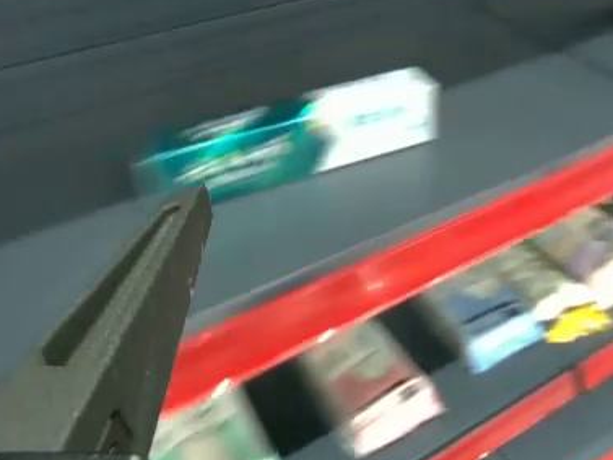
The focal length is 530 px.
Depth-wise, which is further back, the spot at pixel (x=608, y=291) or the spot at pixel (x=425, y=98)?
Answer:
The spot at pixel (x=608, y=291), I'd say.
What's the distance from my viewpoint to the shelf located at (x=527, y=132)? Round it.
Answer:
Roughly 43 centimetres from the viewpoint.
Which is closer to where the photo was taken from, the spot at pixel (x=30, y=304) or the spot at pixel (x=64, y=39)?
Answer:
The spot at pixel (x=30, y=304) sits closer.
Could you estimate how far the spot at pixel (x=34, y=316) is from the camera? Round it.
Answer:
The spot at pixel (x=34, y=316) sits about 37 centimetres away.
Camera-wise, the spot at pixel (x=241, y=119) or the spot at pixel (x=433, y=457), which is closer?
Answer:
The spot at pixel (x=241, y=119) is closer.
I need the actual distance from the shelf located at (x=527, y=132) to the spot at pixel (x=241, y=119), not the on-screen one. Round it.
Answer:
About 24 centimetres apart.
